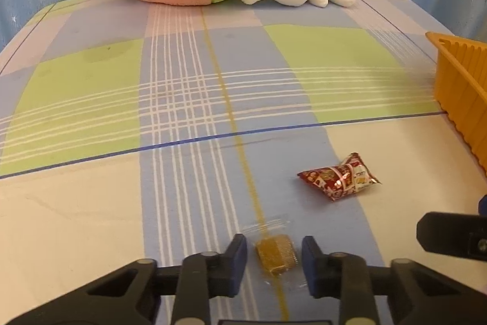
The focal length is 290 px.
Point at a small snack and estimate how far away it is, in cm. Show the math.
Position in the image: (275, 256)
Endpoints: (259, 260), (293, 247)
Apparent size = √((293 - 259)² + (260 - 247)²) = 36 px
Real size ≈ 2.1 cm
Distance = focal length · real size / apparent size = 290 · 2.1 / 36 = 16.9 cm
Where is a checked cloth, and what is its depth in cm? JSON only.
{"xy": [88, 197], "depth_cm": 17.5}
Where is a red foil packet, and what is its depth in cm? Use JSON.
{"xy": [340, 177], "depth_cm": 19.3}
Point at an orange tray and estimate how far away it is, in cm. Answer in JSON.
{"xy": [478, 107], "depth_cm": 21.1}
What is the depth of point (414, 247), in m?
0.183
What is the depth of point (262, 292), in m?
0.157
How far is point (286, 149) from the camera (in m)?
0.220
